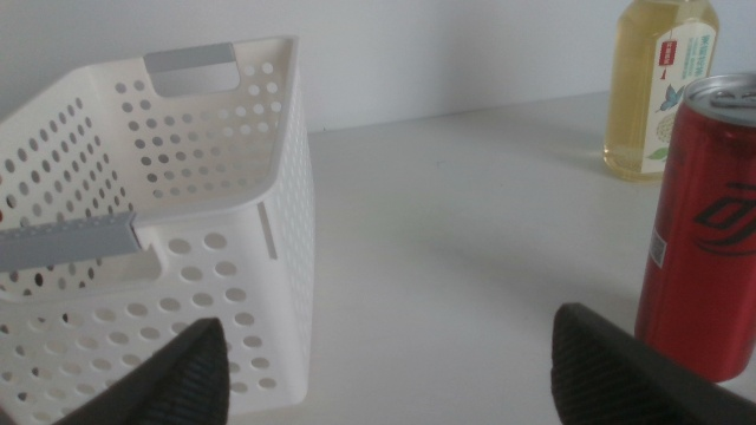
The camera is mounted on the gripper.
Suppose a laser rangefinder on the camera measures both. Which reflection returns sooner, the can located at (706, 224) or the tea bottle located at (659, 87)?
Options: the can | the tea bottle
the can
If a spotlight crossed the photo starting at the left edge, would it light the basket located at (177, 236) after or before lighting the centre?
Options: before | after
before
Suppose you tipped the photo onto its side so its top edge faced right. Which of the tea bottle located at (659, 87) or the can located at (706, 224) would sit nearer the left edge?
Options: the tea bottle | the can
the can
On a round trip from its current spot to the tea bottle located at (659, 87) and back, does the gripper's return leg head left in the camera view?
Options: no | yes
yes
